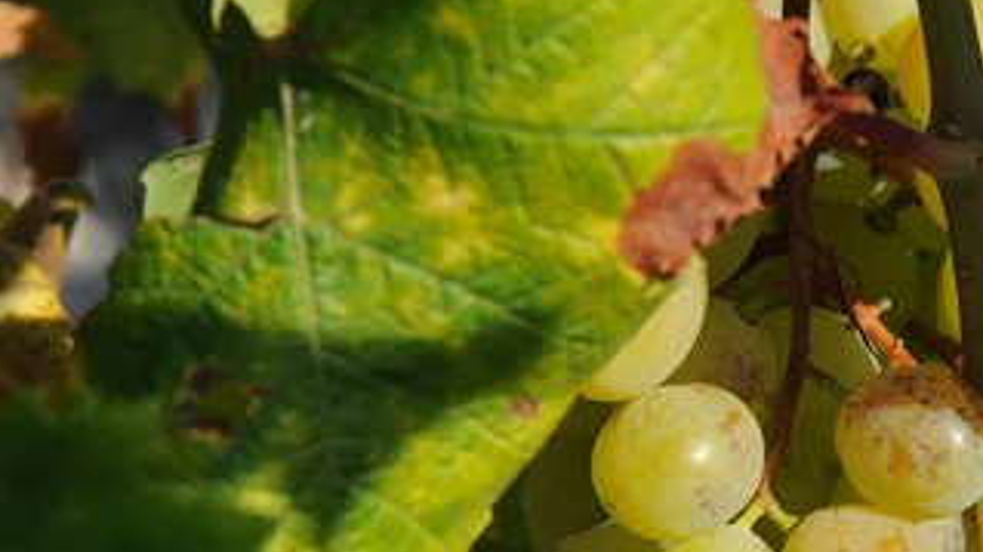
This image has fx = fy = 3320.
<question>How far is the spot at pixel (325, 288) located from the brown spot on leaf located at (725, 171) in centimetres?</question>
<answer>That's roughly 4.1 cm.</answer>
<question>Tell me the distance from the viewpoint to the bunch of grapes located at (858, 479). Report lengths in centimetres.</question>
<answer>34.9 cm.</answer>
<question>Let me know the depth of the brown spot on leaf located at (725, 171). Report lengths in centimetres.</question>
<answer>Estimated at 31.3 cm.</answer>
<question>How far does the spot at pixel (16, 461) lie from the point of view of this shot in centimetres?</question>
<answer>Somewhere near 31.1 cm.</answer>
<question>What's the 3D distance the bunch of grapes located at (858, 479) to the spot at pixel (16, 461) in centimetres?</question>
<answer>About 8.8 cm.</answer>
<question>does the spot at pixel (528, 272) exceed 10 cm in distance from the camera
(yes/no)</question>
<answer>Yes</answer>
<question>How far back from the lens is the spot at pixel (325, 288) in centimetres?</question>
<answer>Approximately 32.1 cm.</answer>
<question>How far from the camera would you say the spot at pixel (651, 266) is in centimetres?</question>
<answer>31.4 cm, roughly.</answer>
